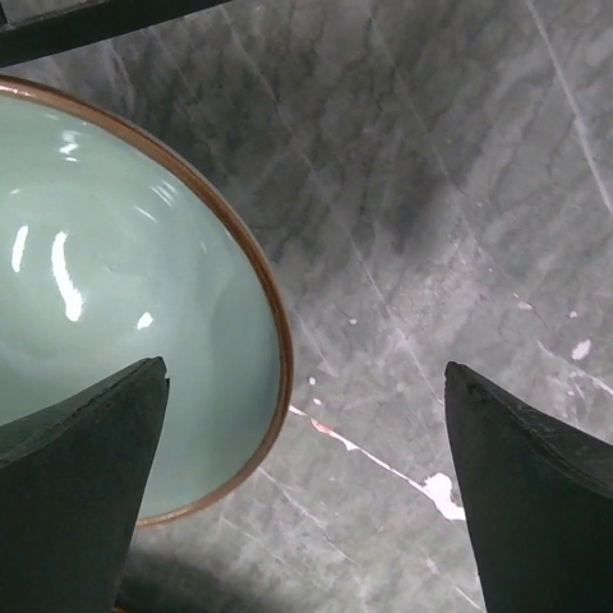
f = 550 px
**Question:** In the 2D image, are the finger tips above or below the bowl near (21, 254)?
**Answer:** below

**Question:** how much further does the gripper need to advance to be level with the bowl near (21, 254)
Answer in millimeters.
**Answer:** 25 millimeters

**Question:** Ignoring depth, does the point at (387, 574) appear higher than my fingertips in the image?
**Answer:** no

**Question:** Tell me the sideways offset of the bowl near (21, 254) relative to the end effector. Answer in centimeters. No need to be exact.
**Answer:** left 8 centimeters

